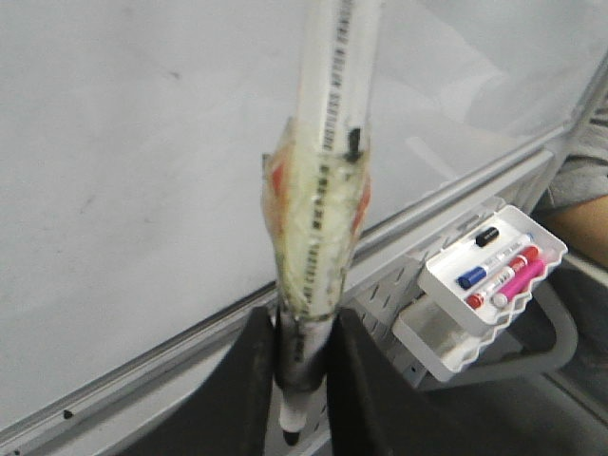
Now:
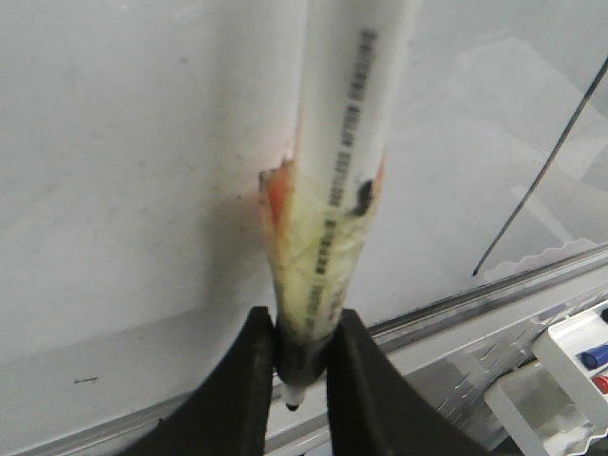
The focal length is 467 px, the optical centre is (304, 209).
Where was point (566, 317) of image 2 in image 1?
[441, 250]
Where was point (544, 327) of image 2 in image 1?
[422, 262]
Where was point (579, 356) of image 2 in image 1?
[456, 281]
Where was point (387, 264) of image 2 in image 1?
[218, 261]
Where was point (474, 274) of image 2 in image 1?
hidden
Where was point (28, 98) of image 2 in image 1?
out of view
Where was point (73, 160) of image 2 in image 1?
out of view
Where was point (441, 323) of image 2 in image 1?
hidden
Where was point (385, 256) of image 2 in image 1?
[212, 256]
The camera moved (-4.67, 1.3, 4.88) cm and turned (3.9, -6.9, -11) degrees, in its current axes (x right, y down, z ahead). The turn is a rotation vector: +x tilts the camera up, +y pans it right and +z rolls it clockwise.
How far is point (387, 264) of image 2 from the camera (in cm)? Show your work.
In image 1: (218, 261)
Lens distortion: small
Without the rotation = (218, 261) rotated by (-3.9, 6.9, 11) degrees = (263, 280)
Parallax in x = 263 - 387 = -124 px
Pixels from centre = 263 - 304 = -41 px
Depth = (focal length · move right - pixels from centre · move ahead) / parallax = (467 · (-4.67) - (-41) · 4.88) / (-124) = (-2180.89 - (-200.08)) / (-124) = -1980.81 / (-124) = 16.0 cm
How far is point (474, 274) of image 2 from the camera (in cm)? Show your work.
In image 1: hidden, so can't triangulate
Estimated depth ≈ 21.2 cm
